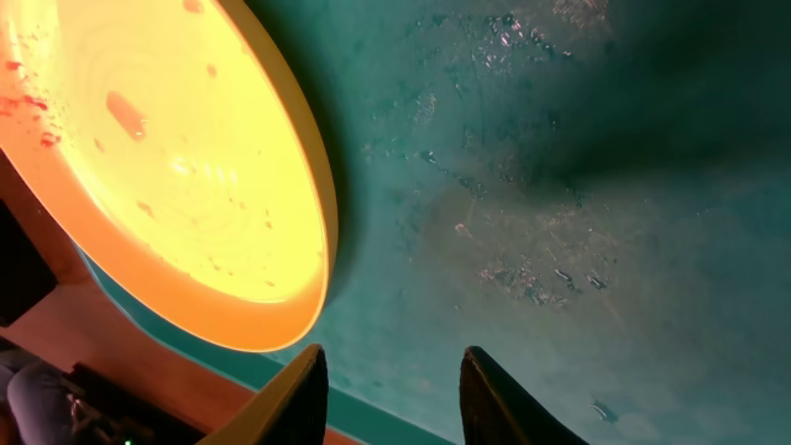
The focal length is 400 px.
(1) How far must the end effector travel sideways and vertically to aim directly at the yellow plate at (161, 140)? Use m. Leave out the unit. Count right and up as positive.
Solution: -0.099, 0.032
(2) The yellow plate — how far ahead of the fingertips along the approach axis? Use m. Leave out the unit.
Solution: 0.097
